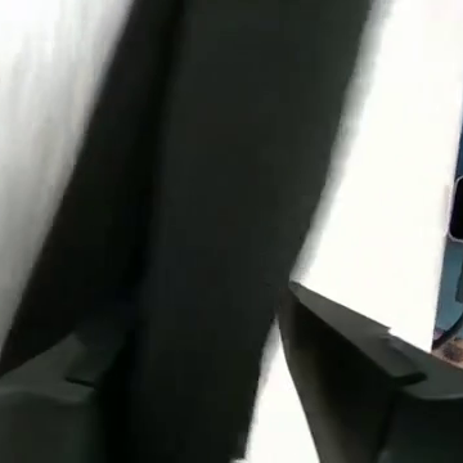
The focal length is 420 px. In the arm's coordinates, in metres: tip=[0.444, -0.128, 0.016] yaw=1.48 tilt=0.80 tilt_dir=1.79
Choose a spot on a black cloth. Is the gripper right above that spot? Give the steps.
Black cloth: at (234, 193)
Where the gripper would land: (177, 297)
Error right in the image ≈ -0.008 m (as if seen from straight overhead; perspective puts the point's pixel right of the landing spot)
Error up in the image ≈ 0.030 m
Image right, in the arm's axes = (cos(yaw), sin(yaw)) = (cos(1.48), sin(1.48)) = (0.091, 0.996)
Image up, in the arm's axes = (-sin(yaw), cos(yaw)) = (-0.996, 0.091)
Move = error right × image right + error up × image up = -0.008 × (0.091, 0.996) + 0.030 × (-0.996, 0.091) = (-0.031, -0.005) m
New position = tip + move = (0.444, -0.128) + (-0.031, -0.005) = (0.413, -0.133) m
Length of the move = √((-0.031)² + (-0.005)²) = 0.031 m
Lined up (within 0.02 m)? 0.031 ≥ 0.02, so no
